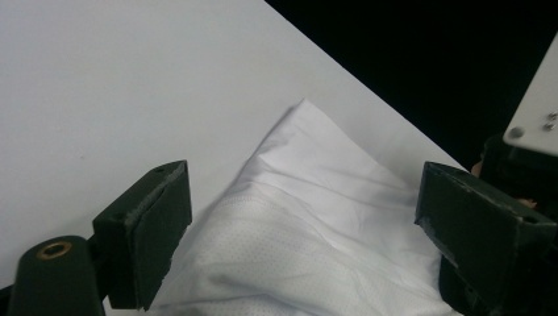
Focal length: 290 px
the spot at (0, 171) observed depth - 12.8 centimetres
measured depth of the spot at (57, 74) - 17.6 centimetres
depth offset the spot at (321, 95) relative to the spot at (405, 229) - 9.2 centimetres
the spot at (112, 58) farther than the spot at (174, 256) by - 6.7 centimetres
the spot at (302, 105) distance from viewpoint - 29.9 centimetres
